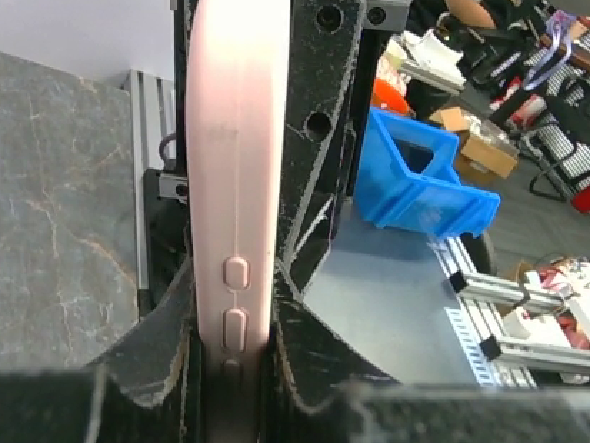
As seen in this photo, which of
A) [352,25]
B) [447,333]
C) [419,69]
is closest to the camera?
[352,25]

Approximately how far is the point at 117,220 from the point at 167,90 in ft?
0.937

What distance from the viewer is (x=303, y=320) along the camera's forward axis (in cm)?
10.2

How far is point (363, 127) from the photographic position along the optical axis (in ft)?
0.712

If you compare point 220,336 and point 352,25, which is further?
point 352,25

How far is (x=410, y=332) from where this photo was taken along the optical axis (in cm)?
75.7

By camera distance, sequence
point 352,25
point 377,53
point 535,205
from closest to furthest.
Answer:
point 352,25 → point 377,53 → point 535,205

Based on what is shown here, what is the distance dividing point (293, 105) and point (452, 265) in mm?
798

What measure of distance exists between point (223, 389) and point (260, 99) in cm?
5.7

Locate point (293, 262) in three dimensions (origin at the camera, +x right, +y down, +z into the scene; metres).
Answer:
(-0.001, 0.015, 0.212)

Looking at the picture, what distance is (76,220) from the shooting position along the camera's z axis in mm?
569

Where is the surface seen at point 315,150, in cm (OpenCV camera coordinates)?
(0.6, -2.2, 17.3)

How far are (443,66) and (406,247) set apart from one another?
0.786 meters

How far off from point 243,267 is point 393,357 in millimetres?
651

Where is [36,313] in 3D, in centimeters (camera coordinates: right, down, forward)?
(-22.9, 8.2, 48.0)

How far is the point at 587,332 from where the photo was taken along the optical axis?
97.1 cm

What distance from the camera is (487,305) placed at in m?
0.905

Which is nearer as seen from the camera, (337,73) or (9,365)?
(337,73)

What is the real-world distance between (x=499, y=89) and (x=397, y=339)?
3370 millimetres

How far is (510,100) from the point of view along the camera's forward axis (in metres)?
3.652

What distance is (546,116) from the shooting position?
4.019m

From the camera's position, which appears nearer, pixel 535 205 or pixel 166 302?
pixel 166 302

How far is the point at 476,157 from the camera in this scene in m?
3.230
